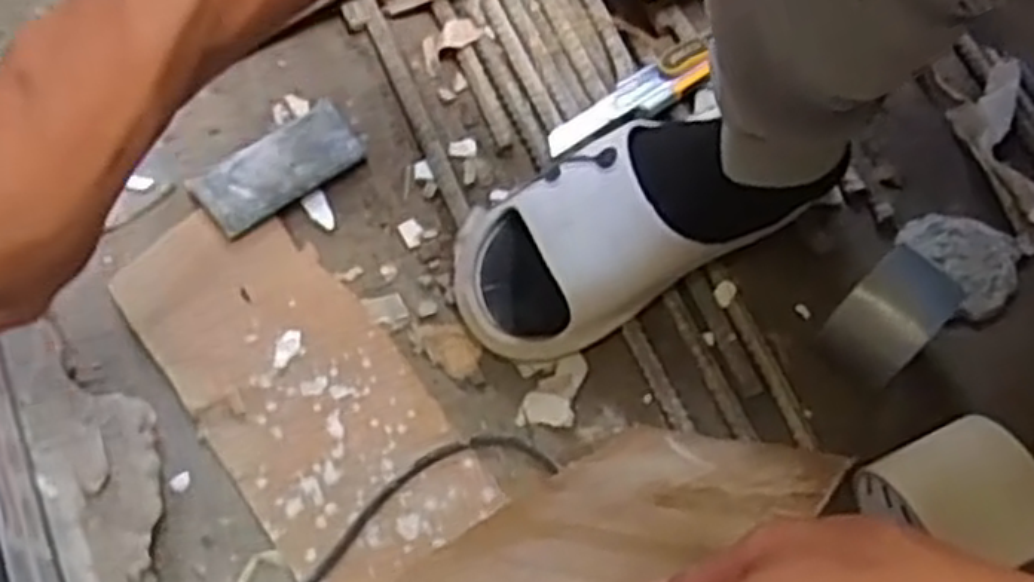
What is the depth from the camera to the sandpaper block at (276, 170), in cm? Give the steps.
Opposite edges: (206, 214), (350, 126)
Physical size parallel to the image plane ≈ 11.5 cm
Size in pixels = √((350 − 206)² + (214 − 126)²) = 169 px
Focal length ≈ 1030 px
Depth = focal length × physical size ÷ size in pixels = 1030 × 11.5 ÷ 169 = 70.1 cm
